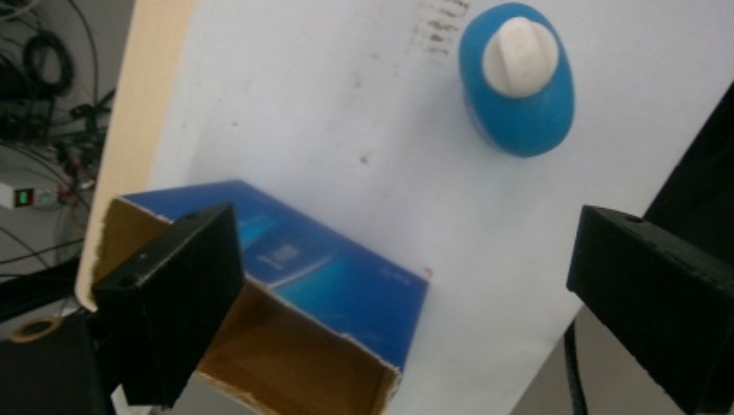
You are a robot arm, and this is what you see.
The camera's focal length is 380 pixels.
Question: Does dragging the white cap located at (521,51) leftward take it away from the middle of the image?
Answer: No

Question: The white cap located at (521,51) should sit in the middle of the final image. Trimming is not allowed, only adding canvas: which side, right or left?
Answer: Right

